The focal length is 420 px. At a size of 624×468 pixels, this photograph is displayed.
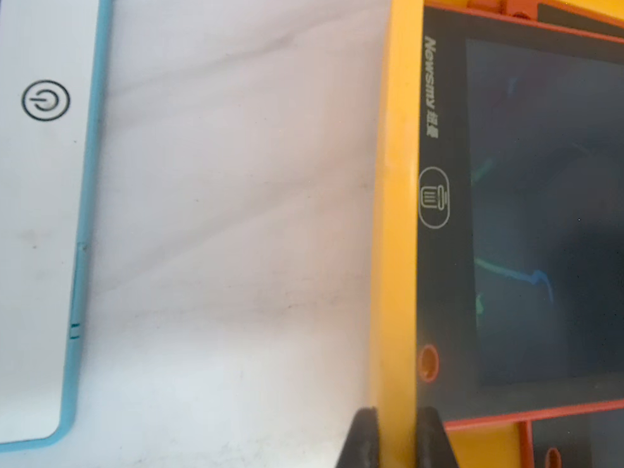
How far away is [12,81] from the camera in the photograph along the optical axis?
0.152 meters

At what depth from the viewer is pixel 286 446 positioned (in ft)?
0.508

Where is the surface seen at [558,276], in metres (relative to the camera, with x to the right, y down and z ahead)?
(0.087, 0.014, 0.138)

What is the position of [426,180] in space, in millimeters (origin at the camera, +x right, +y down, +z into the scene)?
(38, -17, 136)

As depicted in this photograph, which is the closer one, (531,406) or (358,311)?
(531,406)

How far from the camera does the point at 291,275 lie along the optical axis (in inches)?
6.29

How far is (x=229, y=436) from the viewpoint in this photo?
15.4cm

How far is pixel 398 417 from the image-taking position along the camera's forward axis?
0.081 m

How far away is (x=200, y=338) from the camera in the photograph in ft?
0.509

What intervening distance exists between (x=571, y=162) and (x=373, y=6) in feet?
0.331

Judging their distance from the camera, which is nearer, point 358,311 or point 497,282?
point 497,282

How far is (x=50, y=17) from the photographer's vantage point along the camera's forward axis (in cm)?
15.5

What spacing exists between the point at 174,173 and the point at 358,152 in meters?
0.066

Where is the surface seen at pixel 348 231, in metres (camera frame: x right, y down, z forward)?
(0.015, -0.001, 0.163)

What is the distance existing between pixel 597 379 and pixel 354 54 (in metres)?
0.147

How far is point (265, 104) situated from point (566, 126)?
115mm

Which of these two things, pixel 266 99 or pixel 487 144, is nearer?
pixel 487 144

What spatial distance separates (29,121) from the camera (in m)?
0.152

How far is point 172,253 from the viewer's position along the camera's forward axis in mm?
156

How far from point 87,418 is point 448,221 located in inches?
4.90

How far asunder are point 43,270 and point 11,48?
0.220ft
